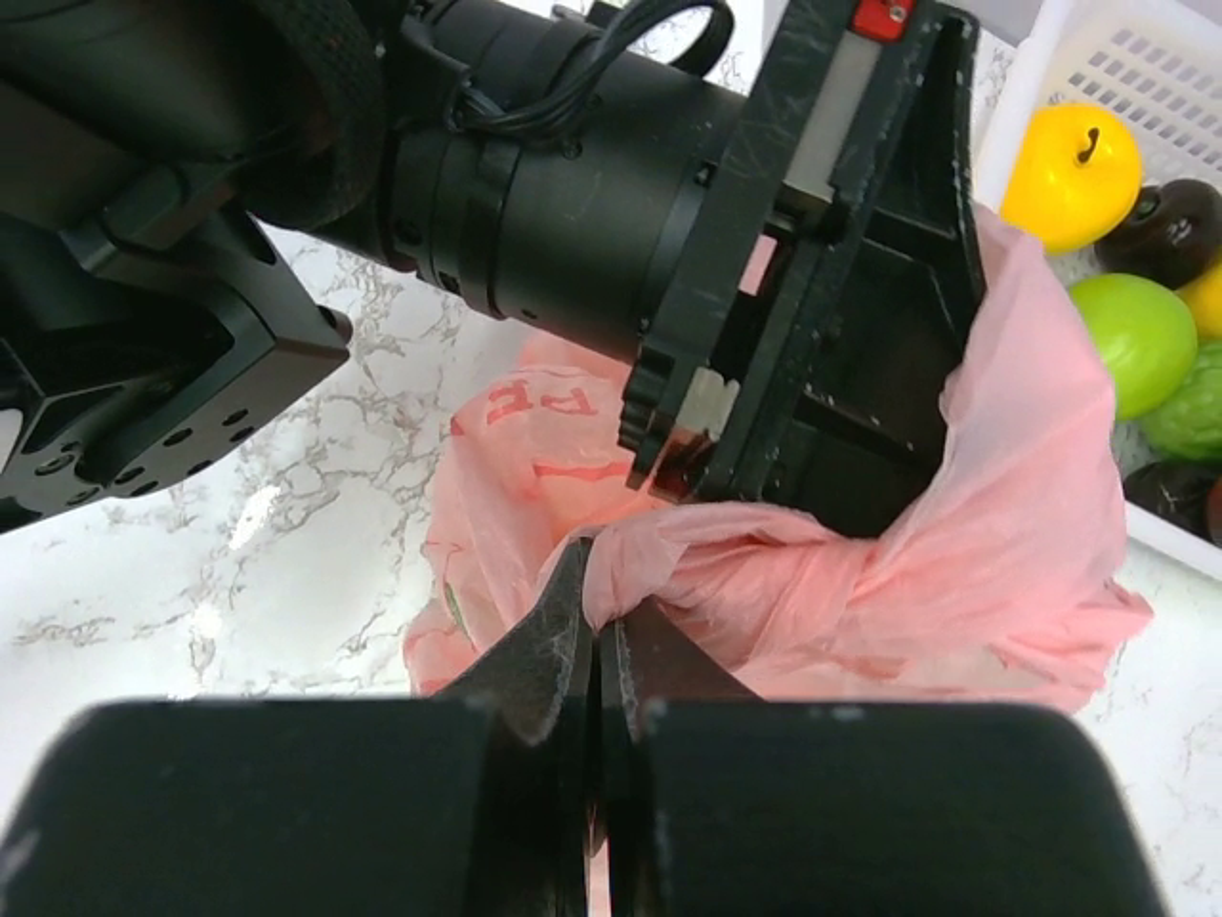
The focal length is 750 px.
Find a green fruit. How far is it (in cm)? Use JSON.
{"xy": [1142, 333], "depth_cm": 37.0}
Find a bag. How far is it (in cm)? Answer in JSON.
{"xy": [986, 597], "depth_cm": 13.2}
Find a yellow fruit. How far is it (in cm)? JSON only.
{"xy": [1075, 182], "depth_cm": 38.9}
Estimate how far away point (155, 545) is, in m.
0.345
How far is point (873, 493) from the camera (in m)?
0.145
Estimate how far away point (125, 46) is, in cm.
8.8
